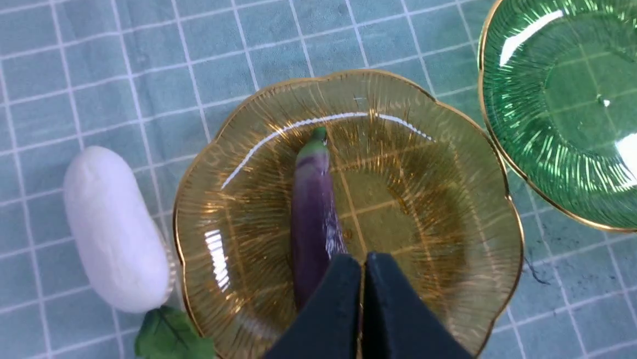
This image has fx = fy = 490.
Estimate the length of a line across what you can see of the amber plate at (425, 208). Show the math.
True size: about 24.7 cm
Opposite edges: (173, 216), (515, 210)
Size in pixels = sqrt((515 - 173)^2 + (216 - 210)^2) = 342 px
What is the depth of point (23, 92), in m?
0.40
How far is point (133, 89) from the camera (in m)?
0.41
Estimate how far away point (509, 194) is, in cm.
37.4
